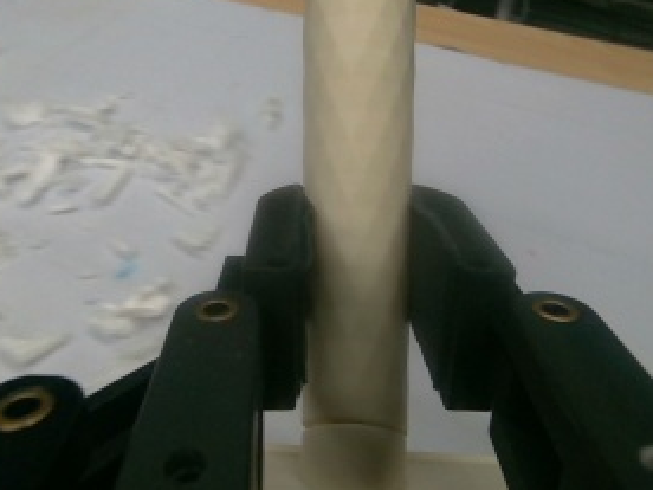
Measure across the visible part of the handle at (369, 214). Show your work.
True size: about 1.7 cm
Edge pixels: (315, 214), (408, 214)
Apparent size = 408 - 315 = 93 px
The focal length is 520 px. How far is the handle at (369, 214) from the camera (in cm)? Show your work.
Distance from the camera = focal length * true size / apparent size = 520 * 1.7 / 93 = 9.5 cm
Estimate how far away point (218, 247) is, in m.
0.271
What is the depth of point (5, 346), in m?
0.236
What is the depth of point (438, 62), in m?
0.380
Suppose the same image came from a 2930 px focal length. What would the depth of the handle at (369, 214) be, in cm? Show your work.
Distance from the camera = focal length * true size / apparent size = 2930 * 1.7 / 93 = 53.6 cm
